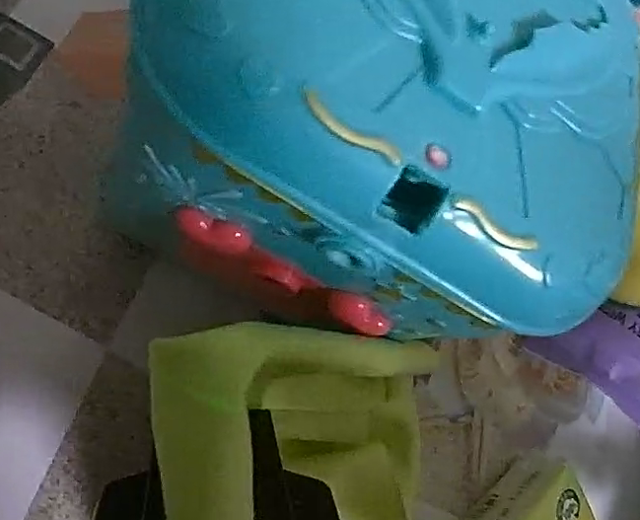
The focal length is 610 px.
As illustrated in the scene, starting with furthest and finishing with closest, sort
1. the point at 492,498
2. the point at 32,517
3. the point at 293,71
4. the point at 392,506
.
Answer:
the point at 492,498 > the point at 392,506 > the point at 32,517 > the point at 293,71

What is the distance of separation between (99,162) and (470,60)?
97mm

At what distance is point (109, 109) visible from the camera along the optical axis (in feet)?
0.46

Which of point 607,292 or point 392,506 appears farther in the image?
point 392,506

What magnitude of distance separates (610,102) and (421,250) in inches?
1.71

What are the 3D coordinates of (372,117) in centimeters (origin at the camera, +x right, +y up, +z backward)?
(0.6, 1.6, -6.6)

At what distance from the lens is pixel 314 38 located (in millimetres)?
65

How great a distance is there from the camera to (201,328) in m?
0.14

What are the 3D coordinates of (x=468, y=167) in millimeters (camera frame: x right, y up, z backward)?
(18, 11, -70)

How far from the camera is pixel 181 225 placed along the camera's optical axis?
0.325 feet

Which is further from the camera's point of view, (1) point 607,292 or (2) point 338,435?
(2) point 338,435

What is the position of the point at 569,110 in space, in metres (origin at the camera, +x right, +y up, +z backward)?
(0.036, 0.021, -0.080)

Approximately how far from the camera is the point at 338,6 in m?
0.07

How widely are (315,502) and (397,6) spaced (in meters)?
0.07

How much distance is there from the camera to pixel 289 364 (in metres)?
0.11

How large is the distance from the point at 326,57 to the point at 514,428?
142 mm

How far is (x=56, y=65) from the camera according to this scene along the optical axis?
0.14m

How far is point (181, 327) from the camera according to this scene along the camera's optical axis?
137 millimetres

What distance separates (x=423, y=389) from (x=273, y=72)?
0.387ft

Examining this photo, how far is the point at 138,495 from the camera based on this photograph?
0.09 metres

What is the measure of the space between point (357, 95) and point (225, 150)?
1.6 cm

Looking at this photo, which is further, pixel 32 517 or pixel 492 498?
pixel 492 498

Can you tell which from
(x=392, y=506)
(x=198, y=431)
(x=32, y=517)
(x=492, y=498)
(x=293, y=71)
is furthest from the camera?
(x=492, y=498)
